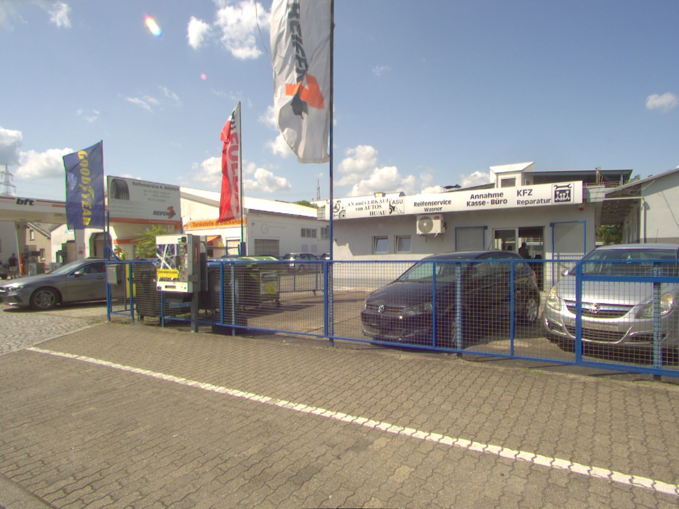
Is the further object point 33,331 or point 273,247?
point 273,247

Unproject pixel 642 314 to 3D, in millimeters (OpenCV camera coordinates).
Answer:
(3504, 661, 4745)

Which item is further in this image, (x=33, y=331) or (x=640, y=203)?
(x=640, y=203)

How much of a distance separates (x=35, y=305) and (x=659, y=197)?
33579mm

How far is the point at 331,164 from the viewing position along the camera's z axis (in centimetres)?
625

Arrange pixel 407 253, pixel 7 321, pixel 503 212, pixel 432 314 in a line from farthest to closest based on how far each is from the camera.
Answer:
1. pixel 407 253
2. pixel 503 212
3. pixel 7 321
4. pixel 432 314

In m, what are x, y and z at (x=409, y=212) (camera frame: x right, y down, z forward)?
(2.51, -1.44, 14.82)

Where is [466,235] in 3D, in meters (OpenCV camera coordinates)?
(4.43, -0.63, 14.47)

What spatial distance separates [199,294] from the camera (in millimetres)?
7883

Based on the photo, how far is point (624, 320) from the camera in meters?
4.98

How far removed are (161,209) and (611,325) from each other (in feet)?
32.4

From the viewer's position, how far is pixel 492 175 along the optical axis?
7685cm

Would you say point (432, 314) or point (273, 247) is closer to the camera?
point (432, 314)

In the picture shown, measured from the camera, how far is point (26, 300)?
11569mm

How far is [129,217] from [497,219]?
434 inches

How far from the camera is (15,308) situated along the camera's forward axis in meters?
12.2

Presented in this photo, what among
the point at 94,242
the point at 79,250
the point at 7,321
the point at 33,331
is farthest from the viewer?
the point at 94,242

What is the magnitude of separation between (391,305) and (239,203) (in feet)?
26.6

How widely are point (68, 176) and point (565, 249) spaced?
18597 millimetres

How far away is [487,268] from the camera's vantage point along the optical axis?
5046 millimetres

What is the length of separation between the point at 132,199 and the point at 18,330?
350 centimetres

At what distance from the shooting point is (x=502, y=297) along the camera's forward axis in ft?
16.3

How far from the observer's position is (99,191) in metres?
17.3
